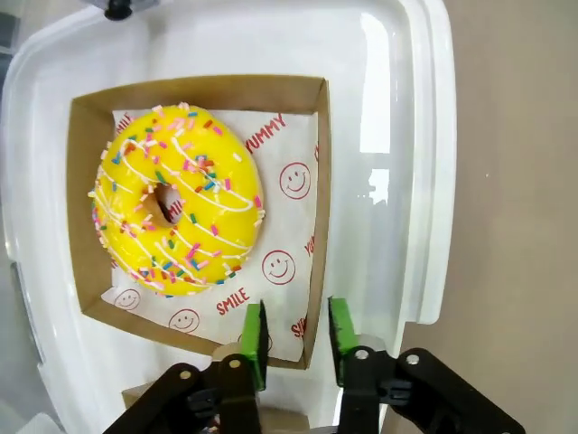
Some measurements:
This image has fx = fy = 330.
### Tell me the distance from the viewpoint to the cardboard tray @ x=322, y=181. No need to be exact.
15 centimetres

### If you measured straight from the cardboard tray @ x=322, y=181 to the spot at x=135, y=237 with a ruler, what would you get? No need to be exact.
9 centimetres

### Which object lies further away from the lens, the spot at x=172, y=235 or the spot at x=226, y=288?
the spot at x=226, y=288

